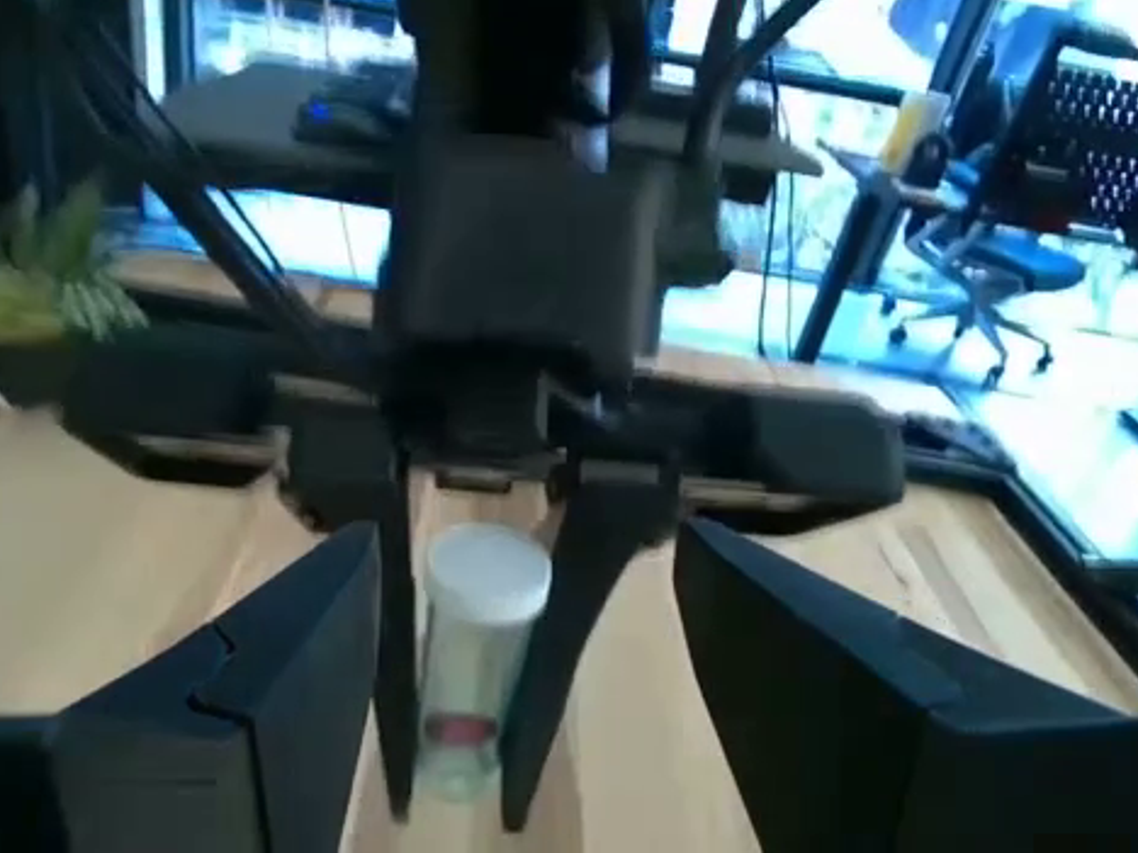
1. Any idea how wide the white cap is?
[A] 11.0 cm
[B] 2.6 cm
[C] 5.3 cm
[D] 22.5 cm
[B] 2.6 cm
